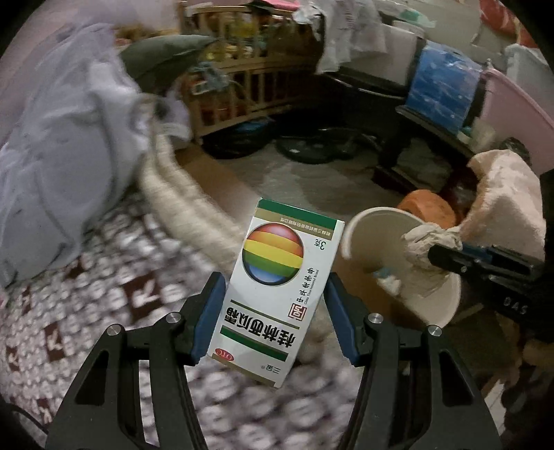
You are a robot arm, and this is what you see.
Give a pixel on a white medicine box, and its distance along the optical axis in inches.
277,291, 4 in
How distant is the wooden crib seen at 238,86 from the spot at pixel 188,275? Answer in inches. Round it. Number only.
37
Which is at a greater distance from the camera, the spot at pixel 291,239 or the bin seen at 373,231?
bin seen at 373,231
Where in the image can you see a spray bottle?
Not in this picture.
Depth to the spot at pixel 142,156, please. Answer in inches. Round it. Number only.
9
